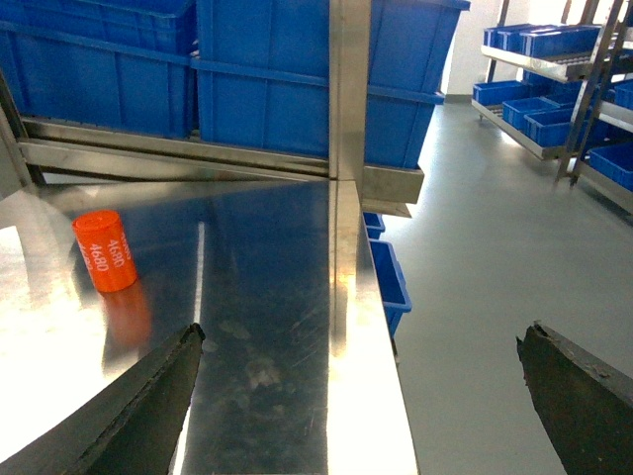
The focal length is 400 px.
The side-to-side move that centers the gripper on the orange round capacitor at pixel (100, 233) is 24.9 cm to the left.
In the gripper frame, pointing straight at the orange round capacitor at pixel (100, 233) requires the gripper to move down.
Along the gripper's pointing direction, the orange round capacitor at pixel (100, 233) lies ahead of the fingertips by 29.0 cm.
